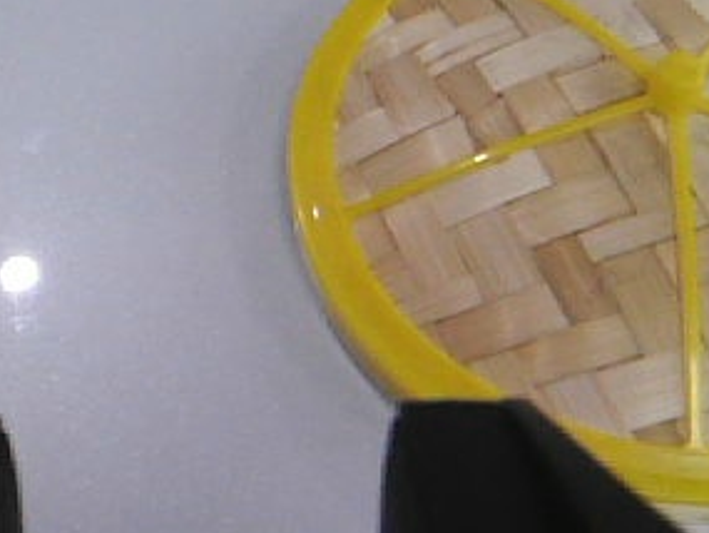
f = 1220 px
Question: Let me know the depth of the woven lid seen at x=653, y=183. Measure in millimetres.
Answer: 359 millimetres

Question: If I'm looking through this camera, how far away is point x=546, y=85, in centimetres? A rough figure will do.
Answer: 38 centimetres

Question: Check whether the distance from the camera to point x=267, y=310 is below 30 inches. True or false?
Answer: true

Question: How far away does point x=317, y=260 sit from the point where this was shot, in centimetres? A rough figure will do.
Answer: 37 centimetres

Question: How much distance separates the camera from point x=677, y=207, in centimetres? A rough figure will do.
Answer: 36 centimetres

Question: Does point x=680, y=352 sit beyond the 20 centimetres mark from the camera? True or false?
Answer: true

